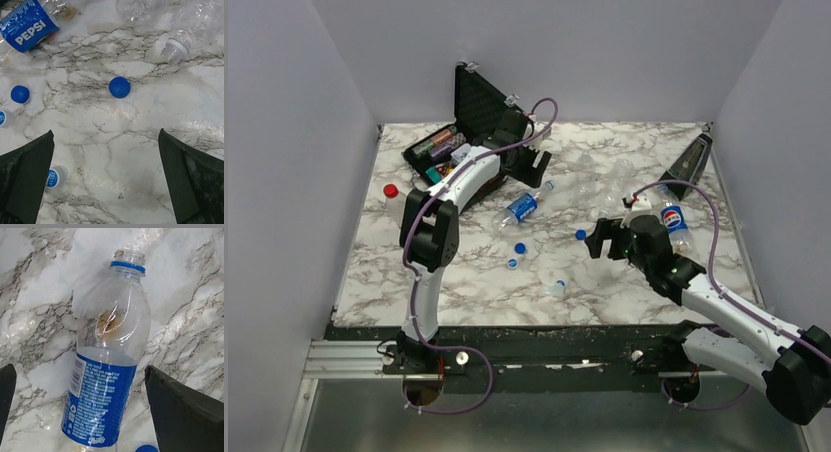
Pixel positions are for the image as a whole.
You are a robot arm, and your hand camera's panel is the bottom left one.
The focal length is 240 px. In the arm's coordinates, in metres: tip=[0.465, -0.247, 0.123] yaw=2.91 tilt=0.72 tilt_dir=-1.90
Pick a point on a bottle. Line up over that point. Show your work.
Bottle: pixel (104, 375)
Spot straight below the gripper: (77, 353)
Offset right in the image ≈ 0.021 m
Offset up in the image ≈ -0.016 m
Image right, in the arm's axes = (cos(yaw), sin(yaw)) = (cos(2.91), sin(2.91)) = (-0.973, 0.230)
Image up, in the arm's axes = (-sin(yaw), cos(yaw)) = (-0.230, -0.973)
Move = offset right · image right + offset up · image up = 0.021 · (-0.973, 0.230) + (-0.016) · (-0.230, -0.973) = (-0.017, 0.020) m
New position = tip + move = (0.465, -0.247) + (-0.017, 0.020) = (0.448, -0.227) m
Length of the move = √((-0.017)² + 0.020²) = 0.026 m
Lined up before moving (within 0.02 m)? 0.026 ≥ 0.02, so no
